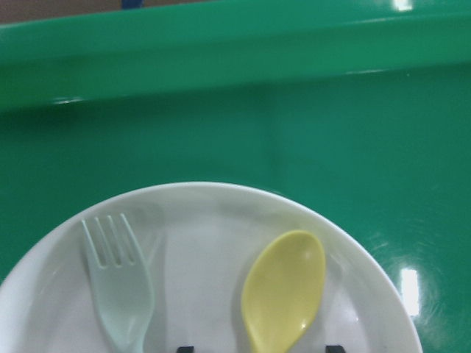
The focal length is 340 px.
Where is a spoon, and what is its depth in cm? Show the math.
Pixel: (285, 290)
Edge pixels: (243, 284), (321, 300)
Apparent size = sqrt((321 - 243)^2 + (300 - 284)^2) = 80 px
Physical size ≈ 3.4 cm
Distance from the camera = focal length * physical size / apparent size = 340 * 3.4 / 80 = 14.4 cm
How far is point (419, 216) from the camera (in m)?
0.16
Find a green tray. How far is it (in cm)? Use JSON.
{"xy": [220, 124], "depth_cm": 15.3}
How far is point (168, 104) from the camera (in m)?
0.15
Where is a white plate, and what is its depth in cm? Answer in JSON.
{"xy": [213, 213], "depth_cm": 14.9}
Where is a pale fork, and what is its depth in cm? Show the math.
Pixel: (118, 294)
Edge pixels: (91, 289), (150, 279)
Apparent size = sqrt((150 - 91)^2 + (289 - 279)^2) = 60 px
Physical size ≈ 2.5 cm
Distance from the camera = focal length * physical size / apparent size = 340 * 2.5 / 60 = 14.2 cm
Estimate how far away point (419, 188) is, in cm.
15.6
